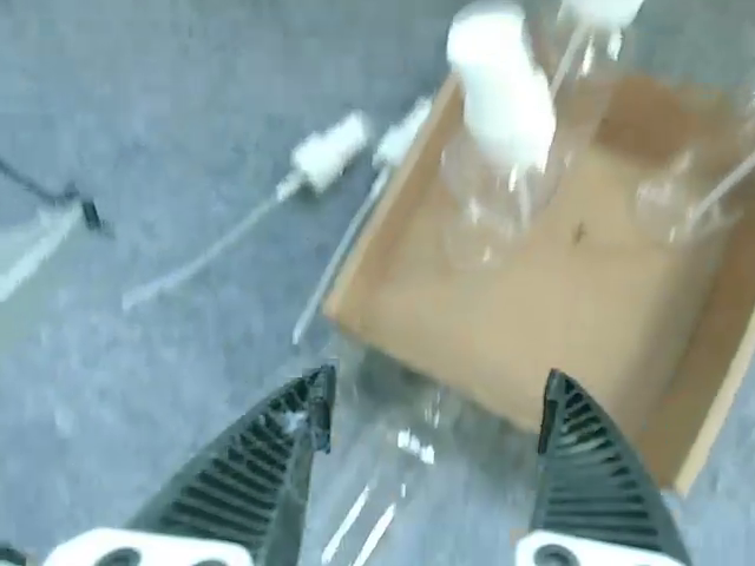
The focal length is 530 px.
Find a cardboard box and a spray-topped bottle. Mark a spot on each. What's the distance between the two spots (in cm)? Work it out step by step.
Cardboard box: pixel (645, 321), depth ≈ 24.1 cm
Spray-topped bottle: pixel (499, 168), depth ≈ 15.7 cm
Gap across the image ≈ 9.8 cm
Depth gap = 24.1 - 15.7 = 8.4 cm
Total distance = √(gap across the image² + depth gap²) = √(9.8² + 8.4²) = 12.9 cm
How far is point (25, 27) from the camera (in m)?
0.319
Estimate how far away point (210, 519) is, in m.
0.079
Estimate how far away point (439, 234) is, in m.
0.260
